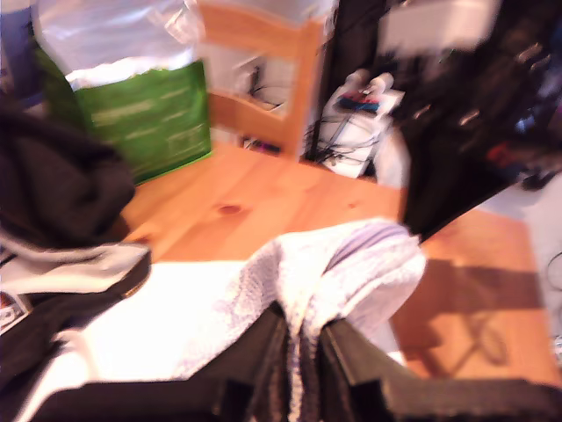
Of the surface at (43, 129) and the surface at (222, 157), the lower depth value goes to the surface at (43, 129).
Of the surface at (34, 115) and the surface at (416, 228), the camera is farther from the surface at (34, 115).
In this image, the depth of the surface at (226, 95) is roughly 67.6cm.
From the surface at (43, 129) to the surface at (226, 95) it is 36.1cm.
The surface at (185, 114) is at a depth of 49.6cm.
